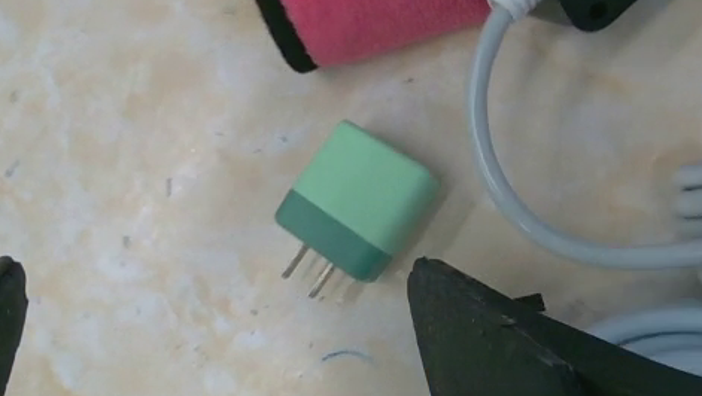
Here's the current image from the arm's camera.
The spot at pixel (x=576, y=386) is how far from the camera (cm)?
approximately 8.6 cm
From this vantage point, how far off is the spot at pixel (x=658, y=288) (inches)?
approximately 9.0 in
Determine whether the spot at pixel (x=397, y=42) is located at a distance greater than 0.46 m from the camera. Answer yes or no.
no
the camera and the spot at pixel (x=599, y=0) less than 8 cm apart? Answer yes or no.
no
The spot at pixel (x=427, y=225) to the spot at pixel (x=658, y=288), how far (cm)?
approximately 7.6 cm
